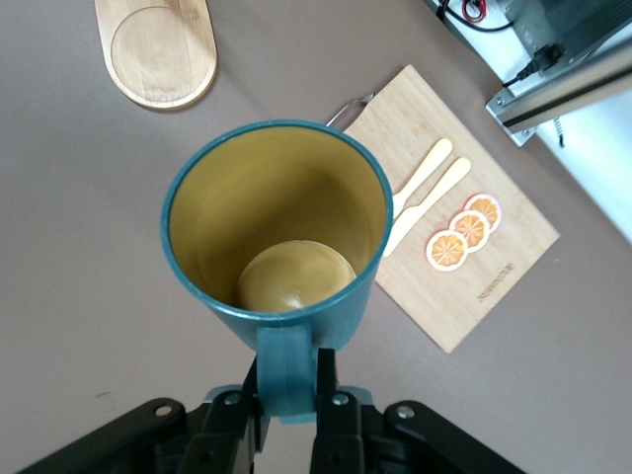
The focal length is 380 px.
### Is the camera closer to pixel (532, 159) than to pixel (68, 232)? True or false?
false

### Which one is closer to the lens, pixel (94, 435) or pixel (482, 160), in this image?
pixel (94, 435)

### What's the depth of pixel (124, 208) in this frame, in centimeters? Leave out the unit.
49.2

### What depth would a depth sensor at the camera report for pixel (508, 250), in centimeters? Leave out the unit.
54.7

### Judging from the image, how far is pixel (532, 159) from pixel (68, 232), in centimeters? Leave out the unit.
64.9

